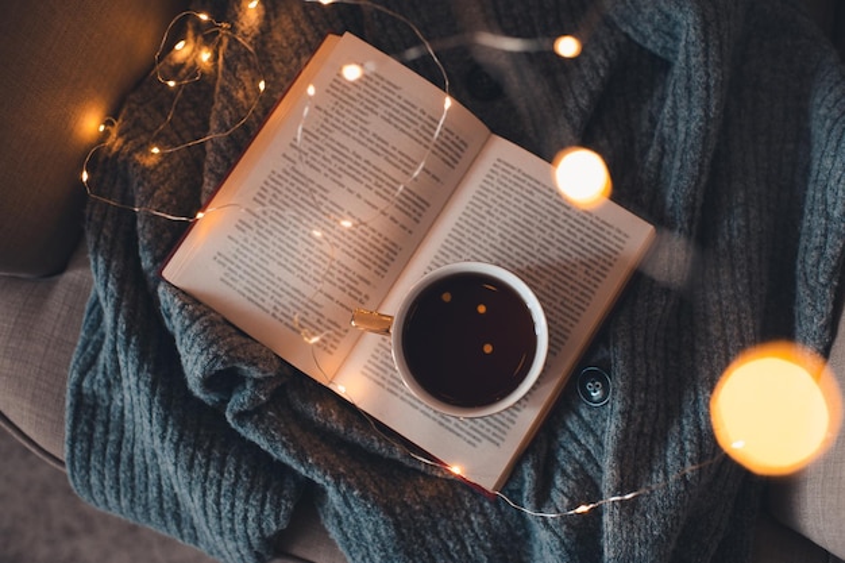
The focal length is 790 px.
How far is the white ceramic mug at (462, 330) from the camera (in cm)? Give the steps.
Endpoints: (399, 378), (542, 306)
Real size ≈ 14.4 cm
Size in the image = sqrt((542 - 399)^2 + (378 - 306)^2) = 160 px
Distance = focal length * real size / size in the image = 790 * 14.4 / 160 = 71.1 cm
